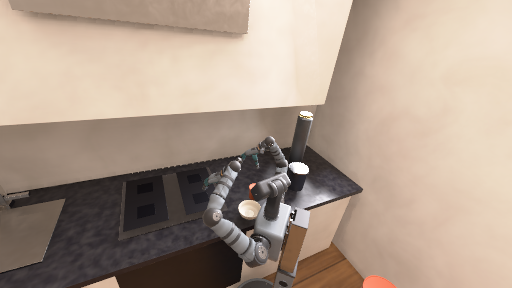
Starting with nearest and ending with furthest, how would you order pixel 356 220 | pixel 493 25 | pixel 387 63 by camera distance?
1. pixel 493 25
2. pixel 387 63
3. pixel 356 220

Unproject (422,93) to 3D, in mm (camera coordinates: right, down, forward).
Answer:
(1095, -332, 1372)

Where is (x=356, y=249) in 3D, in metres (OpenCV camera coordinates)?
(0.979, 1.027, 2.032)

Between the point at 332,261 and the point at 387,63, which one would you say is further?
the point at 332,261

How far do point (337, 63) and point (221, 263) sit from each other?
6.387 ft

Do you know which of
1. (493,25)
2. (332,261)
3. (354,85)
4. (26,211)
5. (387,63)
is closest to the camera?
(493,25)

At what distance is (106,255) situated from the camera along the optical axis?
1059 mm

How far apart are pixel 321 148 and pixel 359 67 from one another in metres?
0.884

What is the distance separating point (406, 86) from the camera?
1.452 m

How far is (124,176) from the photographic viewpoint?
1579mm

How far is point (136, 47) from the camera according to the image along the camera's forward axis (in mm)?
936

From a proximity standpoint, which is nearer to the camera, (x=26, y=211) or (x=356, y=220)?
(x=26, y=211)

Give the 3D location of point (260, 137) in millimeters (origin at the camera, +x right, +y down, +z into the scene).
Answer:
(43, -62, 1997)

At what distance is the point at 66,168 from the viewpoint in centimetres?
139.4

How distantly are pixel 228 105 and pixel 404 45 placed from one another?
1274 millimetres

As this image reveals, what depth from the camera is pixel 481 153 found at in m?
1.160

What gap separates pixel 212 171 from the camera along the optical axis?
1745 mm

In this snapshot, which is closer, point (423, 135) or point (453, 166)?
point (453, 166)

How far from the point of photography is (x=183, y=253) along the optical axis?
126.0 cm

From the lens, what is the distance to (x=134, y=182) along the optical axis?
151.2 centimetres

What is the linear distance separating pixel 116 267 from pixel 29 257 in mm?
413

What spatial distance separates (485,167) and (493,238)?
400mm

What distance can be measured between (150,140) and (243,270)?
1252 mm
